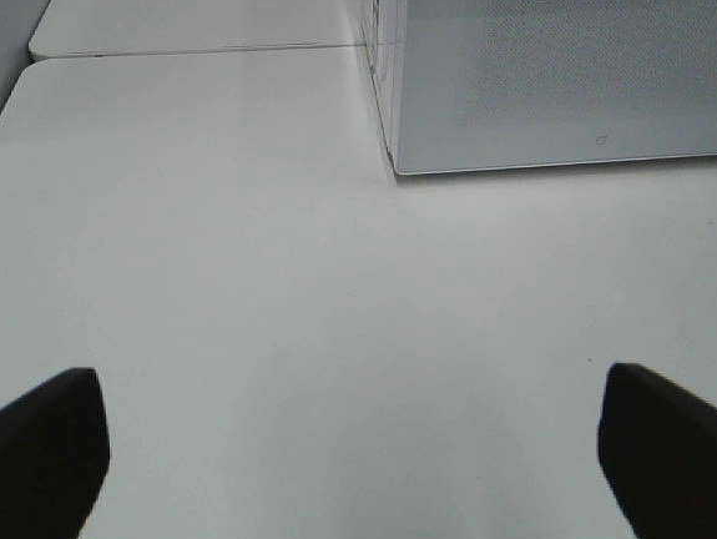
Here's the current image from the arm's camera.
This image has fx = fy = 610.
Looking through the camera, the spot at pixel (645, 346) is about 40.7 centimeters away.
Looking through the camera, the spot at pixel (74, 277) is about 45.3 centimeters away.
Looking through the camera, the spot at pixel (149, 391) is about 39.2 centimeters away.
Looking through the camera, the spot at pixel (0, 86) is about 60.4 centimeters away.
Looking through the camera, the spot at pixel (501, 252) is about 46.0 centimeters away.
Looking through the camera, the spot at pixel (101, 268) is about 45.8 centimeters away.
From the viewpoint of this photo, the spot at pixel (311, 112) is 57.9 centimeters away.
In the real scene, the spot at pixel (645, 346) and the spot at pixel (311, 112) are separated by 35.0 centimeters, point to point.
